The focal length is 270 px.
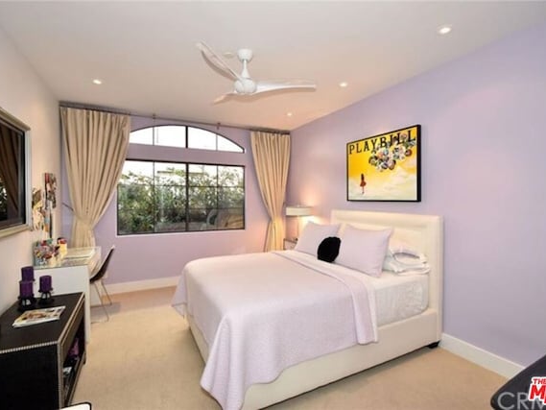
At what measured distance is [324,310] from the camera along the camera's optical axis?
2.04 meters

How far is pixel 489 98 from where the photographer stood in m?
2.39

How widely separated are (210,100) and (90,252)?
246 centimetres

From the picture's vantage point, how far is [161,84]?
315 cm

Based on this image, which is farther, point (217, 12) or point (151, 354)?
point (151, 354)

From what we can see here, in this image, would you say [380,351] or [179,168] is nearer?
[380,351]

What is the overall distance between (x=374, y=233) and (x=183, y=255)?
3.19 m

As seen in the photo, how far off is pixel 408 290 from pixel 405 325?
0.31m

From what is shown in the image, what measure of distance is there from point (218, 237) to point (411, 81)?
369 cm

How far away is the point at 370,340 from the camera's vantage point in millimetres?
2148

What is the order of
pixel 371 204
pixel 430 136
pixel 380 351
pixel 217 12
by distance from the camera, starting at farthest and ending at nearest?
1. pixel 371 204
2. pixel 430 136
3. pixel 380 351
4. pixel 217 12

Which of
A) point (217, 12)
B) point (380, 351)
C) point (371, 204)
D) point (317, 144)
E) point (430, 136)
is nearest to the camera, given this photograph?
point (217, 12)

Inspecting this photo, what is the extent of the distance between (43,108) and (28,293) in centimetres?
204

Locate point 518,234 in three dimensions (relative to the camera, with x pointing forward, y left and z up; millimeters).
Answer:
(2229, -1953, -238)

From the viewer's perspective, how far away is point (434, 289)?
2.72 meters

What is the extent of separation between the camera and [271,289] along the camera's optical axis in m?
2.16

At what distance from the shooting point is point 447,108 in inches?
106

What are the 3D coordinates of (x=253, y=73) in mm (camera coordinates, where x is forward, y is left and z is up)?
(2845, 201, 1360)

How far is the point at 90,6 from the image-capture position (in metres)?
1.85

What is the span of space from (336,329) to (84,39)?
307 cm

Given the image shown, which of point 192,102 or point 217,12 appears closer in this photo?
point 217,12

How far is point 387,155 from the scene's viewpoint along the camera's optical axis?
3238 millimetres

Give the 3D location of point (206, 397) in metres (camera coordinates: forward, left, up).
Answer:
(2.02, 0.49, -1.43)
